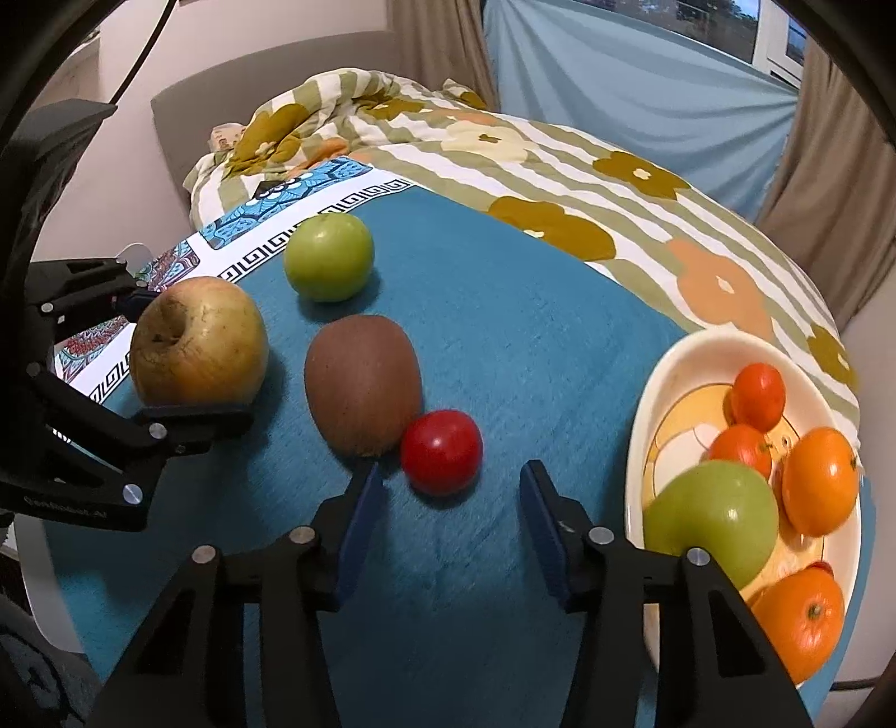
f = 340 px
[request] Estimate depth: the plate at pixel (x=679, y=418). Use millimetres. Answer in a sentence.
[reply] The estimated depth of the plate at pixel (x=679, y=418) from the camera is 142 millimetres.
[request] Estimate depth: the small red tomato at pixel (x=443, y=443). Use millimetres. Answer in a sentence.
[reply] The estimated depth of the small red tomato at pixel (x=443, y=443) from the camera is 117 millimetres.
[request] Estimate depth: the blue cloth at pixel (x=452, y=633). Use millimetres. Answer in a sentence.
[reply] The estimated depth of the blue cloth at pixel (x=452, y=633) from the camera is 102 millimetres.
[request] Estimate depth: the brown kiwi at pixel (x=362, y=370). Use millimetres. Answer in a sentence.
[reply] The estimated depth of the brown kiwi at pixel (x=362, y=370) from the camera is 124 millimetres.
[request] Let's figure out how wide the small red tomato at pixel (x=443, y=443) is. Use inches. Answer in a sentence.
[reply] Edge to edge, the small red tomato at pixel (x=443, y=443) spans 1.2 inches.
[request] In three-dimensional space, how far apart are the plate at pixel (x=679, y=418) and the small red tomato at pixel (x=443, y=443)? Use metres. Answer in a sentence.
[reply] The direct distance between the plate at pixel (x=679, y=418) and the small red tomato at pixel (x=443, y=443) works out to 0.119 metres.
